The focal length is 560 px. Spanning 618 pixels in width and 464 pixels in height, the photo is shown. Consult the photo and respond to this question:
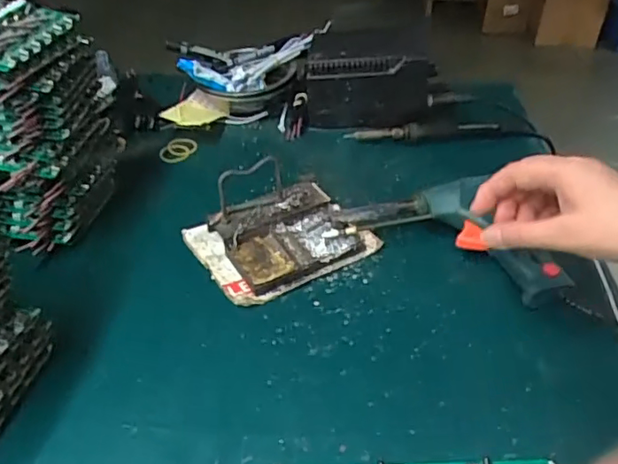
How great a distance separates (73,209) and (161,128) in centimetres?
18.3

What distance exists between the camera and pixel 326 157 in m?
0.630

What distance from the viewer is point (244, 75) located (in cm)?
67.6

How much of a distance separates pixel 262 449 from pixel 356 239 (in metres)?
0.204

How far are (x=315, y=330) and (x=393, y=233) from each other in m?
0.130

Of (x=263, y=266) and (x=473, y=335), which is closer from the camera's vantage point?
(x=473, y=335)

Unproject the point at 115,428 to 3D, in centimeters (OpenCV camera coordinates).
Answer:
(-12.7, 12.9, 36.8)

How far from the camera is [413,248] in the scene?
0.505 meters

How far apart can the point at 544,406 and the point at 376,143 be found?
0.353 m

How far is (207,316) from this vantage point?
0.453 meters

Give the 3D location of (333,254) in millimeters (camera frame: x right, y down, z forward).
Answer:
(21, 20, 485)

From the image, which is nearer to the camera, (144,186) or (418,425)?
(418,425)

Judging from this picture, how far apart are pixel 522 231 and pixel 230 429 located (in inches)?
9.41

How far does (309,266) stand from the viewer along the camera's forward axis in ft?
1.570

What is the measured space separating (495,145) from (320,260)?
292 mm

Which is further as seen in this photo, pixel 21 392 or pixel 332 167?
pixel 332 167

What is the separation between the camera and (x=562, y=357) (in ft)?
1.328

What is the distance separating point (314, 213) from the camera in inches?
20.72

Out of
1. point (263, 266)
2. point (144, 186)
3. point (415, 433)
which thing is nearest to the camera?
point (415, 433)

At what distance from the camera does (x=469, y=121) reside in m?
0.643

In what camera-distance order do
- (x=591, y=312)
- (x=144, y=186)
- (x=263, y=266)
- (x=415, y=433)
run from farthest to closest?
1. (x=144, y=186)
2. (x=263, y=266)
3. (x=591, y=312)
4. (x=415, y=433)

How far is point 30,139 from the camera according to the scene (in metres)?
0.476

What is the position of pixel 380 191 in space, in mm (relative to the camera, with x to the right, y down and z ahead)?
(75, -42, 589)
